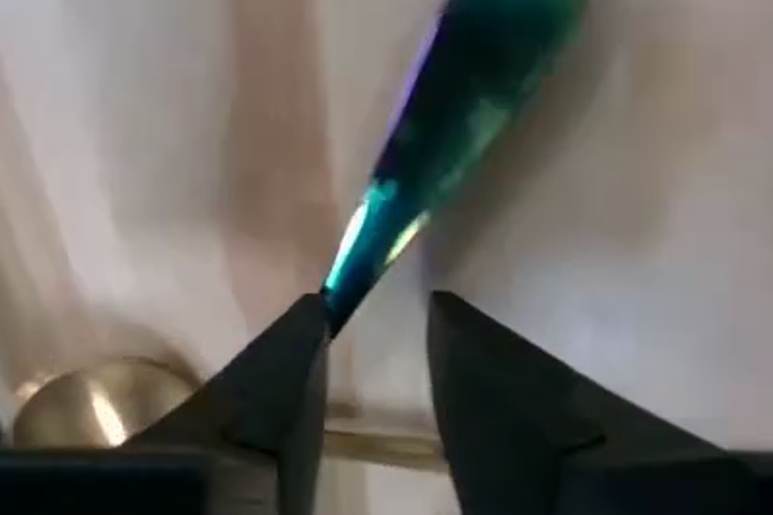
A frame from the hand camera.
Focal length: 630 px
Q: Which way should the gold bowl at (101, 403) slide to get farther from the centre of the photo, left or right?
A: left
Q: After the wrist spins the camera 180 degrees about its viewing axis, where does the gold bowl at (101, 403) appear, right or left?
A: right
